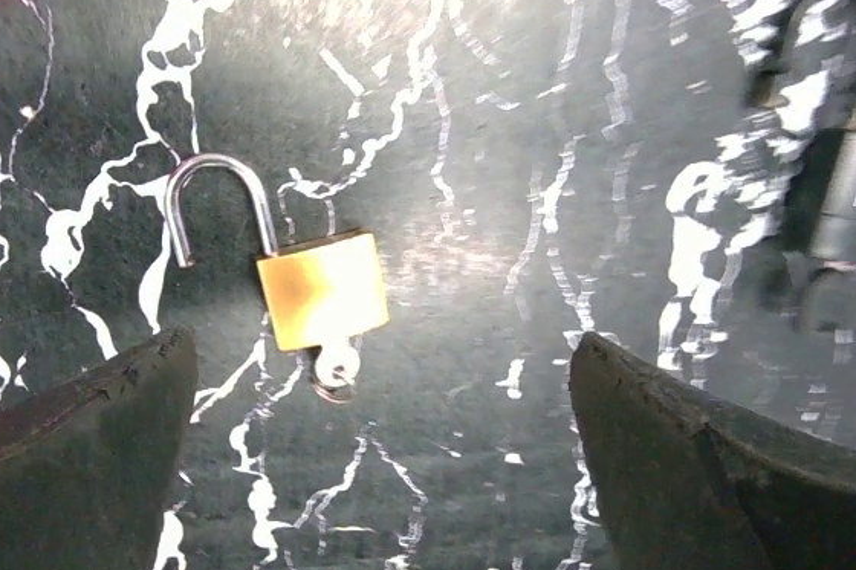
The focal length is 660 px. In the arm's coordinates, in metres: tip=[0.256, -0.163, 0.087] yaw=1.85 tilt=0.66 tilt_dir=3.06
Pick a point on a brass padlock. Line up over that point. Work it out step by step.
Brass padlock: at (320, 275)
Going straight down, the gripper lands at: (331, 274)
Gap right in the picture: about -0.003 m
Gap up in the picture: about 0.000 m
Picture right, in the arm's axes = (cos(yaw), sin(yaw)) = (cos(1.85), sin(1.85)) = (-0.276, 0.961)
Picture up, in the arm's axes = (-sin(yaw), cos(yaw)) = (-0.961, -0.276)
Move = gap right * picture right + gap up * picture up = -0.003 * (-0.276, 0.961) + 0.000 * (-0.961, -0.276) = (0.001, -0.003) m
New position = tip + move = (0.256, -0.163) + (0.001, -0.003) = (0.257, -0.166) m
Length of the move = sqrt(0.001^2 + (-0.003)^2) = 0.003 m
Already lined up (within 0.02 m)? 0.003 < 0.02, so yes
